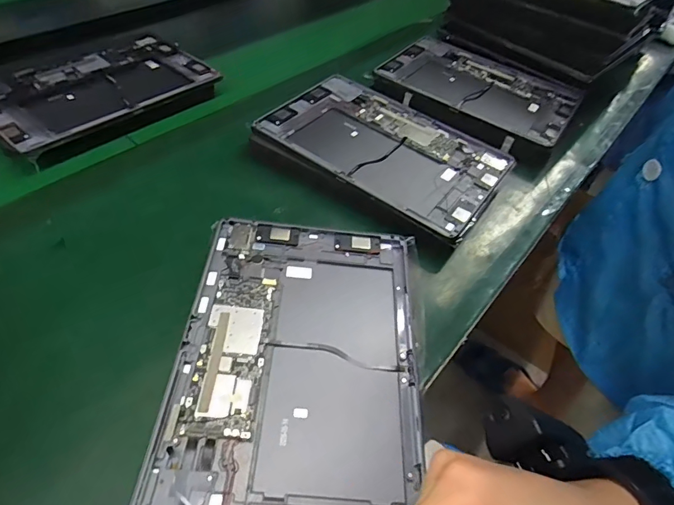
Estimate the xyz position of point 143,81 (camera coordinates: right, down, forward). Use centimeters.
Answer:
(-23.6, -20.8, 52.5)

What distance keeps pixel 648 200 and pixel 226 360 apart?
398 millimetres

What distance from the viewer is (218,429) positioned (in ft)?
0.876

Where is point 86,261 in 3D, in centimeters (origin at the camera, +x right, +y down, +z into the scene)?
(-21.6, 0.8, 37.1)

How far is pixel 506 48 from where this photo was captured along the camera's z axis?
613mm

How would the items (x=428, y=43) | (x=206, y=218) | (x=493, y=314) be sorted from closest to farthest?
(x=206, y=218)
(x=428, y=43)
(x=493, y=314)

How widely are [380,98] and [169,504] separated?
465mm

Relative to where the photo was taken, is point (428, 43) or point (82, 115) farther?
point (428, 43)

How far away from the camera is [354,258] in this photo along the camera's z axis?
372 mm

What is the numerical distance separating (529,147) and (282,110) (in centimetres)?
29.2

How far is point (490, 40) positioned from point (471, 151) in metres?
0.246

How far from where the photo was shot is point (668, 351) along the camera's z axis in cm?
39.4

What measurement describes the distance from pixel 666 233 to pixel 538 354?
2.794 feet

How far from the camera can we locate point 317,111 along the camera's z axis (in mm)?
505

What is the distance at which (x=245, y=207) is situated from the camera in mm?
425

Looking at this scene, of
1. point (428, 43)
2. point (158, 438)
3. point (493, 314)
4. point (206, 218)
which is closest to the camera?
point (158, 438)

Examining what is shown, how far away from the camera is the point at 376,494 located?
1.001 ft

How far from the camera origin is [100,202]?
0.407 metres

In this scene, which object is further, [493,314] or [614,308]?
[493,314]

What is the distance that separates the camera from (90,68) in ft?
1.747

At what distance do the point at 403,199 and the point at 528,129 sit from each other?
0.222m

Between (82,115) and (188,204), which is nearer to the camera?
(188,204)

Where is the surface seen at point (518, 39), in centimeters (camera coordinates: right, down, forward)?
(25.1, -29.4, 59.5)
